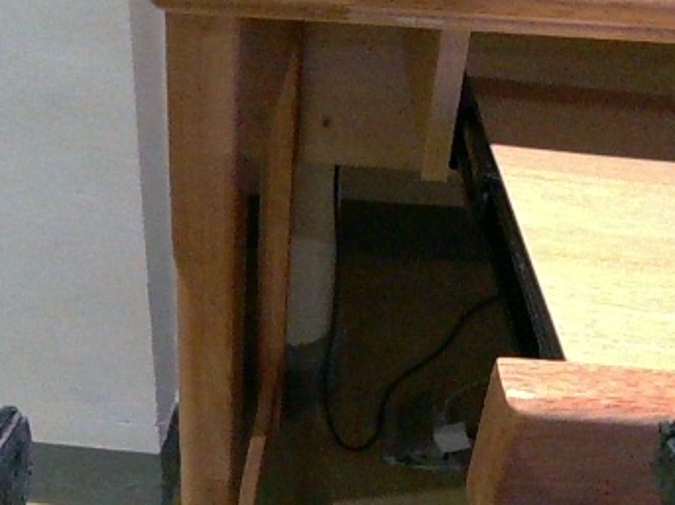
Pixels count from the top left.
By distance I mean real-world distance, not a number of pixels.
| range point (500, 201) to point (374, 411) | 83.2 centimetres |
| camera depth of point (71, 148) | 70.3 centimetres |
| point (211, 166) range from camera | 40.4 centimetres |
